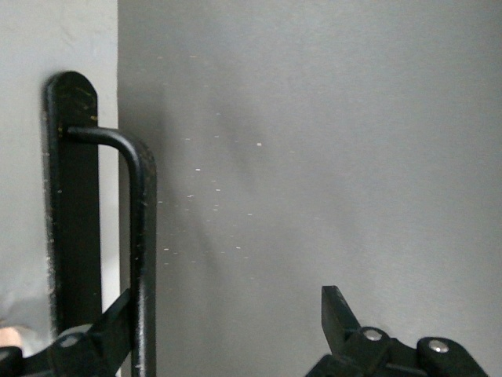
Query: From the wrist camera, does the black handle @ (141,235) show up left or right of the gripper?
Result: Left, I think.
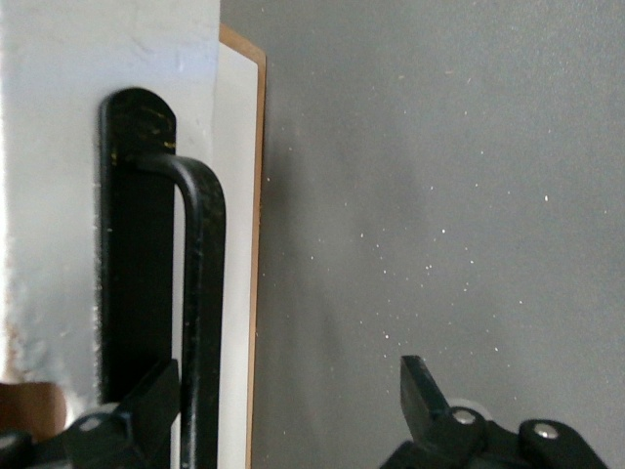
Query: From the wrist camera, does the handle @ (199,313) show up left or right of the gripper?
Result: Left, I think.
